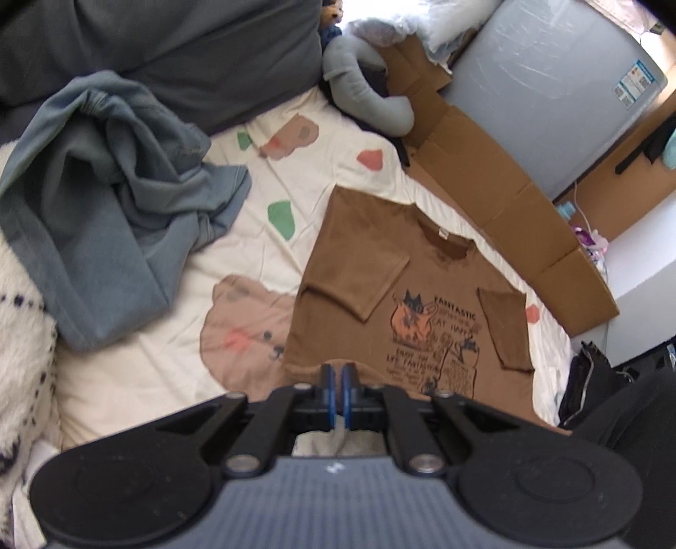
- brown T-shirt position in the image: 380,275
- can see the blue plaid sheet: no
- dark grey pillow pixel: 169,55
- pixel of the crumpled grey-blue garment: 114,203
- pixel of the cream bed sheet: 169,372
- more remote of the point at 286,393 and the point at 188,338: the point at 188,338
